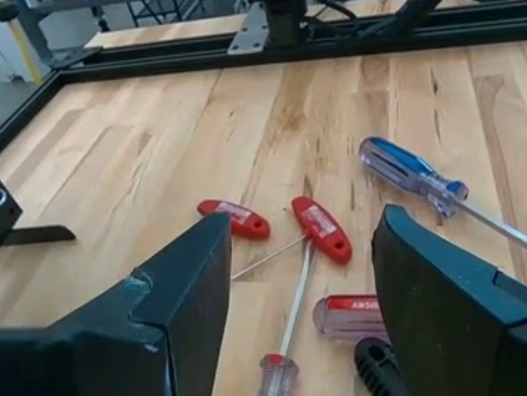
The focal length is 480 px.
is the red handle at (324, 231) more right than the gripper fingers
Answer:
yes
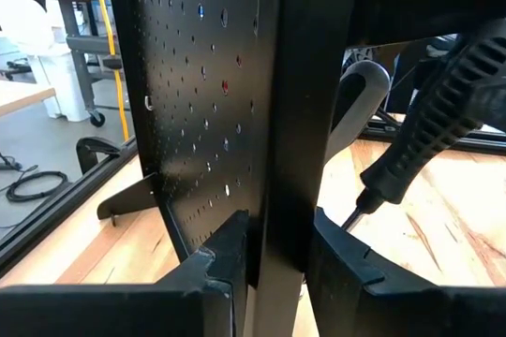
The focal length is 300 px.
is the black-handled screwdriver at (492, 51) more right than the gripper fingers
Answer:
yes
